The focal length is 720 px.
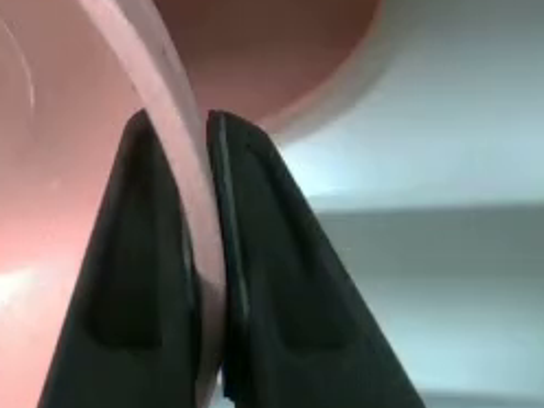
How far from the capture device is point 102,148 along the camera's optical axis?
0.131 metres

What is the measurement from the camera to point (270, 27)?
378 mm

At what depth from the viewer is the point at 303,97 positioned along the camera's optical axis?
1.110ft

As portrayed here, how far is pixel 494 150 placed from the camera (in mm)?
328

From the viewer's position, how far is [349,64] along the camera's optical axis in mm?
347

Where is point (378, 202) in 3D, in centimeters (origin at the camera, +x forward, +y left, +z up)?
(33.2, -4.5, 0.1)

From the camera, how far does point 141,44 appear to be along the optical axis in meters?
0.079

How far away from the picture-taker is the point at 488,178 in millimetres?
325

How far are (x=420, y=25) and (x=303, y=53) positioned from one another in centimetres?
6.1

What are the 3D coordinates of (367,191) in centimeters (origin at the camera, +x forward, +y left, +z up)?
(33.4, -4.1, 0.6)

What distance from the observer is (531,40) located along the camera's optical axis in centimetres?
35.2

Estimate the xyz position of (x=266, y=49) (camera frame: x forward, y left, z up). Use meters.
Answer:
(0.371, 0.004, 0.080)

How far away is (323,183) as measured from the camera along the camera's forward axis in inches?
13.41

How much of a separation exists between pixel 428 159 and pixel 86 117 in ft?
0.748
